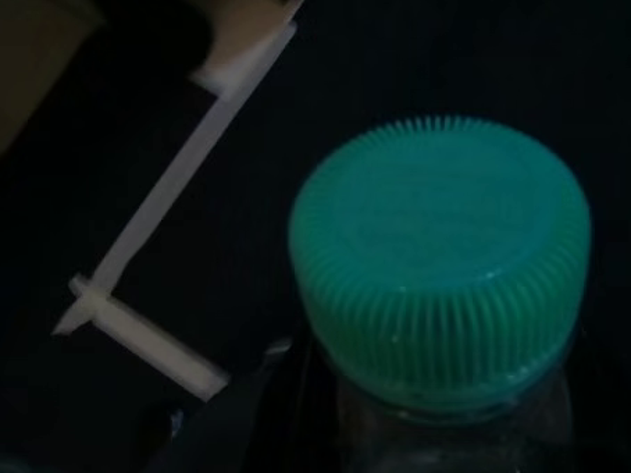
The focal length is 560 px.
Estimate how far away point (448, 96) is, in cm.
63.0
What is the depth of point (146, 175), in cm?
62.4
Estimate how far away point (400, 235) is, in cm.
6.2
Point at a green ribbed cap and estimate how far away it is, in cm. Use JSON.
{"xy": [441, 238], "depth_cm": 6.1}
